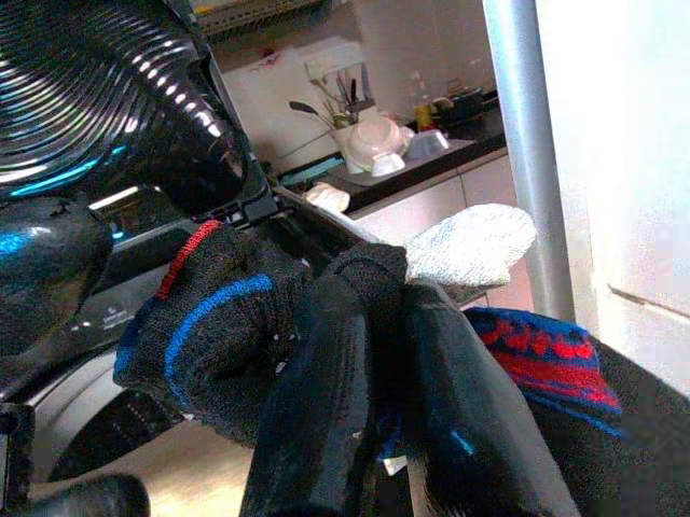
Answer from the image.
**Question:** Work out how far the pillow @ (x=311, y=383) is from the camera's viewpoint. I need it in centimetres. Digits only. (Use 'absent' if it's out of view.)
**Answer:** absent

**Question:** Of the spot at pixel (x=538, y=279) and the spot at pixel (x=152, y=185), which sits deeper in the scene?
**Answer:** spot at pixel (x=152, y=185)

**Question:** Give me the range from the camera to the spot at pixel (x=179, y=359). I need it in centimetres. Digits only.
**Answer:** 10.0

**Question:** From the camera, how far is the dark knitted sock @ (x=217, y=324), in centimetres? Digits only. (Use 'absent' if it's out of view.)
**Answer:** 10.0

